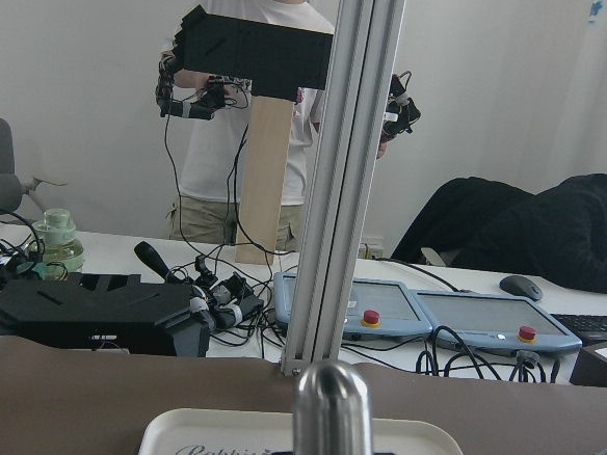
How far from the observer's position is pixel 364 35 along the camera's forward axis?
0.469 m

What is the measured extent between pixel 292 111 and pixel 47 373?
2.421ft

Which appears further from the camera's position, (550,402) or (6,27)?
(6,27)

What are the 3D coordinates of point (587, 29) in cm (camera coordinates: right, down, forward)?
(123.2, -85.9, 208.7)

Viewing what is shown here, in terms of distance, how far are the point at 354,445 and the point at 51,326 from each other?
55.3cm

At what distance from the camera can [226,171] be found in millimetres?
1449

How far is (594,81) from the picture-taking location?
2113 millimetres

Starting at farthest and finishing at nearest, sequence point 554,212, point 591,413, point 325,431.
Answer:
point 554,212, point 591,413, point 325,431

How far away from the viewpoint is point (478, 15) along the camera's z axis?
2283mm

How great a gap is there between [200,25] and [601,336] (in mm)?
1043

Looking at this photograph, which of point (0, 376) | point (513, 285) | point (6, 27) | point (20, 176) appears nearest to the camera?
point (0, 376)

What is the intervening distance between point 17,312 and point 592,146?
7.581 ft

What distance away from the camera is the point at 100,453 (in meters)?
0.426

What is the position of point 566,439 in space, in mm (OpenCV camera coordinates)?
(294, 237, 541)

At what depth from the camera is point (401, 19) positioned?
47.0 centimetres

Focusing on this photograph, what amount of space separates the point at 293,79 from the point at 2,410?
81.1 cm

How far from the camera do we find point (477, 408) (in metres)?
0.572

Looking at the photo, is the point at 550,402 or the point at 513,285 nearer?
the point at 550,402

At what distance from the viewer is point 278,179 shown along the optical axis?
43.94 inches

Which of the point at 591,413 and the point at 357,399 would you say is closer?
the point at 357,399

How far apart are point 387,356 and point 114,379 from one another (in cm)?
47.5

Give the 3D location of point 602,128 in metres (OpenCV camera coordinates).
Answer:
(1.305, -0.434, 2.111)

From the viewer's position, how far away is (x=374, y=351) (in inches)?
33.52
